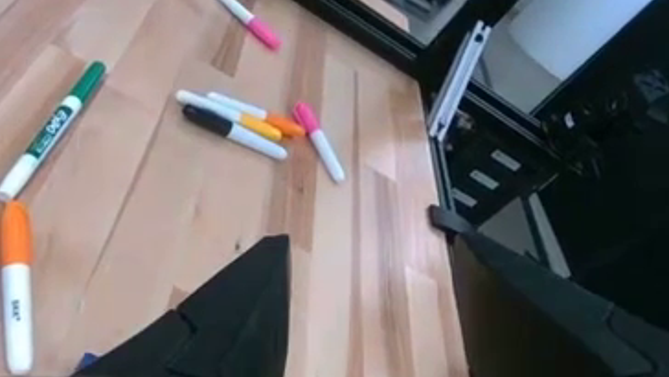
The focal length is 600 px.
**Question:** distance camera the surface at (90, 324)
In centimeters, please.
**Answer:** 29.4 centimeters

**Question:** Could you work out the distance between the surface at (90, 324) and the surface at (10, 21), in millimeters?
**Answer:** 226 millimeters

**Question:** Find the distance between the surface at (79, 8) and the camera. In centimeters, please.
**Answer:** 44.2 centimeters

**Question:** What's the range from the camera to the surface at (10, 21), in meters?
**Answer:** 0.389 meters

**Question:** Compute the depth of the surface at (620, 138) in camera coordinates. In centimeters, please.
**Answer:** 79.7 centimeters

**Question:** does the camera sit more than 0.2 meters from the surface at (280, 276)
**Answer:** no

